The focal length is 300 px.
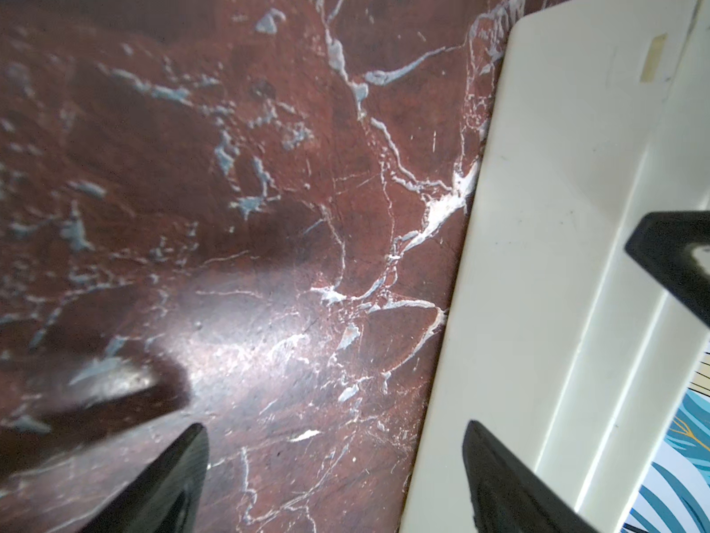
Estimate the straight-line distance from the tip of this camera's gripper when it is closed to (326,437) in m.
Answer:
0.065

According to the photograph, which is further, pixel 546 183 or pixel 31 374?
pixel 546 183

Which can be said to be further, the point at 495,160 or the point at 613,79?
the point at 495,160

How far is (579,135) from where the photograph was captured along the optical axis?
133 millimetres

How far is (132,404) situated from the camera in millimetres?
89

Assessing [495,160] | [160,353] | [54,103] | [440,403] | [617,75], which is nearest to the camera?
[54,103]

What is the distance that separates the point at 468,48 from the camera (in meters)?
0.140

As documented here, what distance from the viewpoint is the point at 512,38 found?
152 millimetres

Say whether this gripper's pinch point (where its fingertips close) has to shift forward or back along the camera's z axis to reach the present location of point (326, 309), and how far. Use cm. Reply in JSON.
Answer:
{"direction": "forward", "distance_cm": 3.4}

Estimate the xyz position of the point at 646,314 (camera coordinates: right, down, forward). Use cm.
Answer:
(11.2, 1.7, 12.4)

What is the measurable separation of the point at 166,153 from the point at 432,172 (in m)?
0.114

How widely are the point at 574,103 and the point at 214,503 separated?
21.7cm

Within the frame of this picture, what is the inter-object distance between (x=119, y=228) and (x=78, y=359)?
3.6 cm

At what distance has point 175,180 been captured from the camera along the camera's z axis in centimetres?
8.1

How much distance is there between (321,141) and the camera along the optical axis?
0.348 feet

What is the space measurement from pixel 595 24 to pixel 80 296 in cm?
20.2

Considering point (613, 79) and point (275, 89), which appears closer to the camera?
point (275, 89)

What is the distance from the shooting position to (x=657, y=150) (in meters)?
0.116

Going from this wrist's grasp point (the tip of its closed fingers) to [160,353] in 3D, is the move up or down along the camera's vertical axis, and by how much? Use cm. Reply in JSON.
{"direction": "up", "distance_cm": 2.4}

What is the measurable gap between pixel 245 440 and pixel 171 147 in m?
0.107

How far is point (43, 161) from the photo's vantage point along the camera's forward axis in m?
0.063

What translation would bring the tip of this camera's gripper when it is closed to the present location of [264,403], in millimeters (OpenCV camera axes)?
(-31, 3, 26)

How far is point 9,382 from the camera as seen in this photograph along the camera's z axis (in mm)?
69

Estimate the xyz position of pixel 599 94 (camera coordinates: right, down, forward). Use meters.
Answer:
(0.098, -0.065, 0.127)

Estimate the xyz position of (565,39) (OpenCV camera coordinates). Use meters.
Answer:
(0.089, -0.091, 0.134)

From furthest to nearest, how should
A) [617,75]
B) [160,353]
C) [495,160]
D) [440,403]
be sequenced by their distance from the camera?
[440,403] > [495,160] > [617,75] > [160,353]

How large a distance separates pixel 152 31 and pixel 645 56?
16.3 cm
